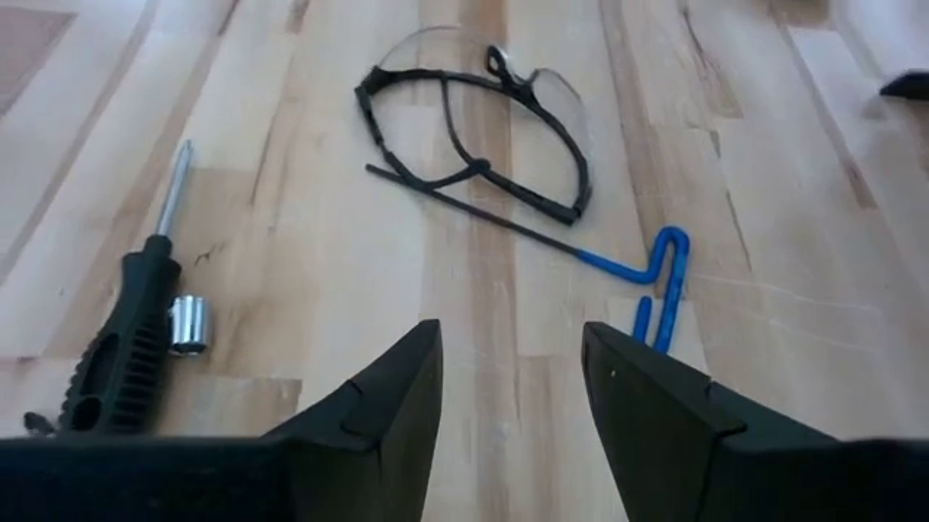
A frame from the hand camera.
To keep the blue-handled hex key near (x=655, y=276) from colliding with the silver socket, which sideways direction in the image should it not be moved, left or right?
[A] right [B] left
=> B
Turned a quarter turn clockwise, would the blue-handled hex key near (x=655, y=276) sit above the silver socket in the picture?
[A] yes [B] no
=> B
